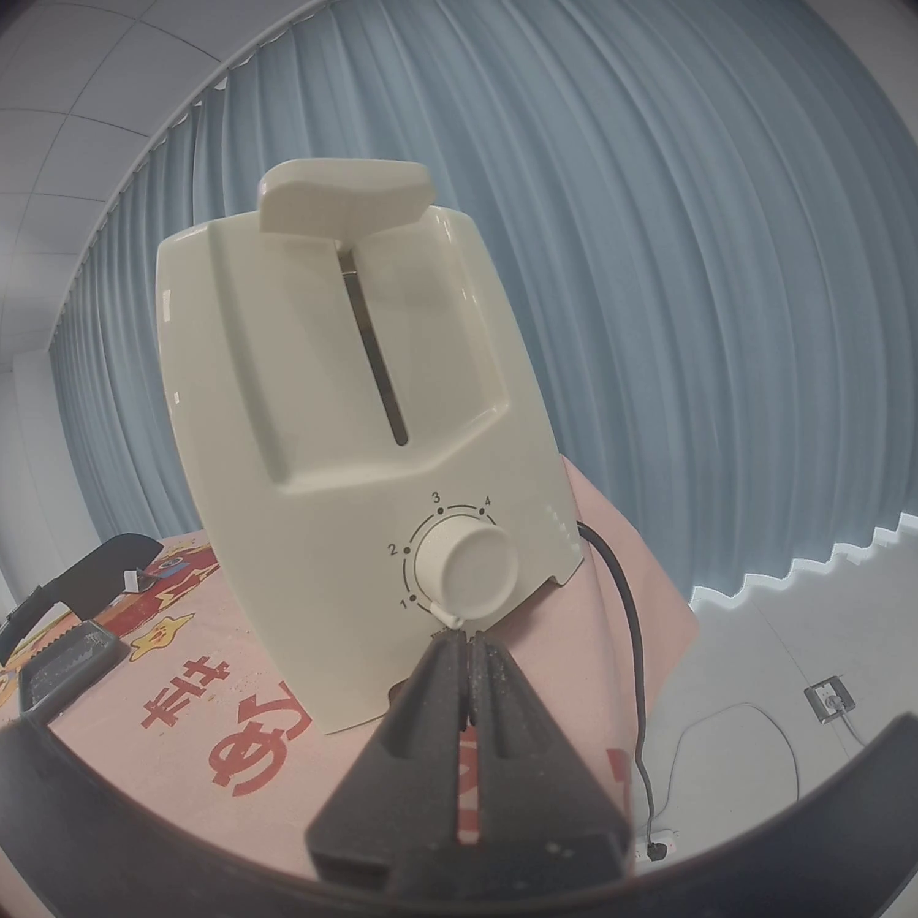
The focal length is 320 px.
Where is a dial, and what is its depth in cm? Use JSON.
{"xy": [464, 570], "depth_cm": 8.4}
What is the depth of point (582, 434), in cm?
83.1
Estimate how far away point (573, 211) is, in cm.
66.0
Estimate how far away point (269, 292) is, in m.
0.070
